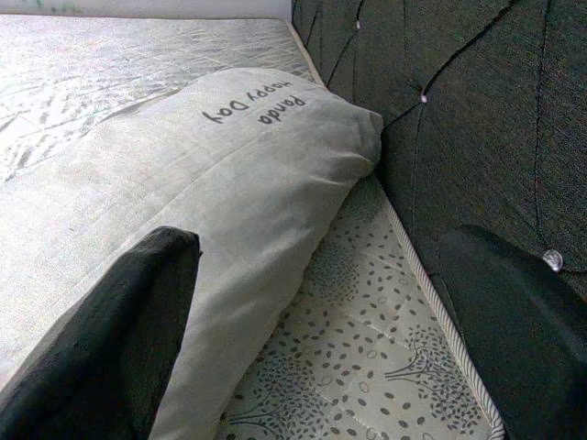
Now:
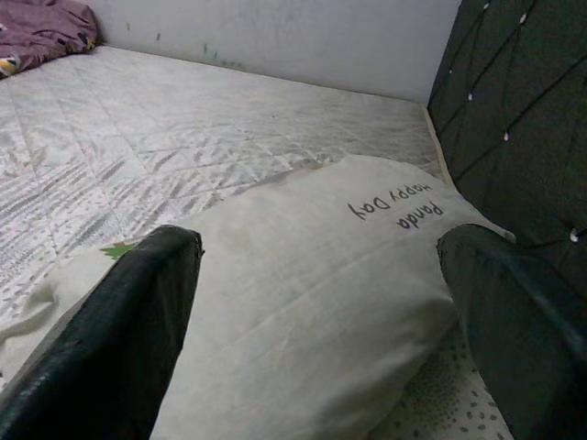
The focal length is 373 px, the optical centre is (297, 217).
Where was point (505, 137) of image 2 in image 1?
[357, 25]
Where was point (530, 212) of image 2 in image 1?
[388, 87]
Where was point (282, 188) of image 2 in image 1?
[132, 115]
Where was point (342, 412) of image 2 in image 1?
[229, 306]
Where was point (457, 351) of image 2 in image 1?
[351, 234]
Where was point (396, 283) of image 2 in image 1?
[266, 176]
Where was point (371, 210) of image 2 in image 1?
[229, 113]
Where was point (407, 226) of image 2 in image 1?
[269, 121]
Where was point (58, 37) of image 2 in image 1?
out of view
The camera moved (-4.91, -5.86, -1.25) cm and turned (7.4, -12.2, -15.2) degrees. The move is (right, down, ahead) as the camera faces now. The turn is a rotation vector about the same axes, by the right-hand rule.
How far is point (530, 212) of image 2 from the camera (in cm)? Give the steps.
In image 1: (388, 87)
Lens distortion: small
With the camera's turn undone = (388, 87) rotated by (-7.4, 12.2, 15.2) degrees = (500, 170)
Parallax in y = 170 - 212 = -42 px
Pixels from centre = 170 - 217 = -47 px
Depth = (focal length * move down - pixels from centre * move ahead) / parallax = (373 * (-5.86) - (-47) * (-1.25)) / (-42) = (-2185.78 - 58.75) / (-42) = -2244.53 / (-42) = 53.4 cm
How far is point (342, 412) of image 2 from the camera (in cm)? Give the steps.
In image 1: (229, 306)
Lens distortion: small
With the camera's turn undone = (229, 306) rotated by (-7.4, 12.2, 15.2) degrees = (280, 345)
Parallax in y = 345 - 412 = -67 px
Pixels from centre = 345 - 217 = 128 px
Depth = (focal length * move down - pixels from centre * move ahead) / parallax = (373 * (-5.86) - 128 * (-1.25)) / (-67) = (-2185.78 - (-160)) / (-67) = -2025.78 / (-67) = 30.2 cm
